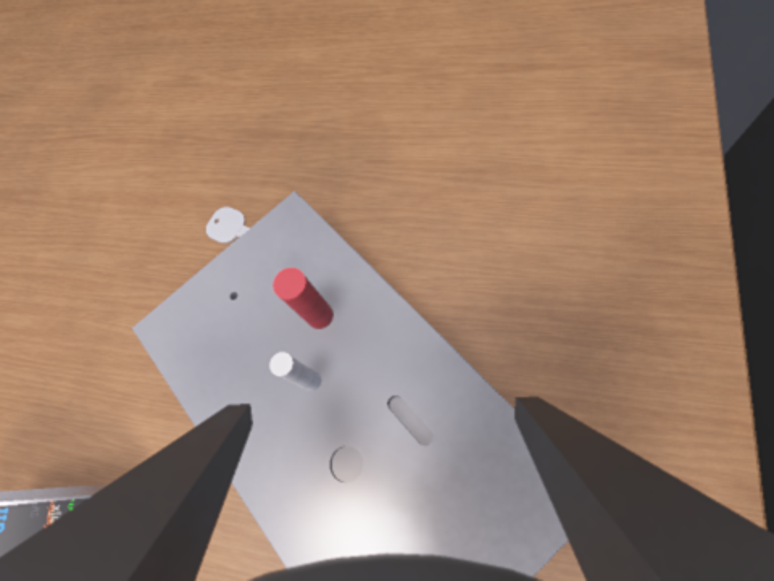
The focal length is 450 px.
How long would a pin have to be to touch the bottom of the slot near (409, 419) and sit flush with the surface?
7 mm

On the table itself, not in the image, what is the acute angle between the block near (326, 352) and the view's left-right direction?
48°

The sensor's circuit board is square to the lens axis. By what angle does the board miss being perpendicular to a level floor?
68°

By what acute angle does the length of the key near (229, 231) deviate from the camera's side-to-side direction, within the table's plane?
27°

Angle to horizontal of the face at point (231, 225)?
1°

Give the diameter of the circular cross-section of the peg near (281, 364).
9 mm

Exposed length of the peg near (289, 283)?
42 mm

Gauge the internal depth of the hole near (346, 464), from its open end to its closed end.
4 mm

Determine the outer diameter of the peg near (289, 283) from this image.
13 mm

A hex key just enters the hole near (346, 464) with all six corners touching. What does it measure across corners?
14 mm

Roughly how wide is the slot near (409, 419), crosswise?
7 mm

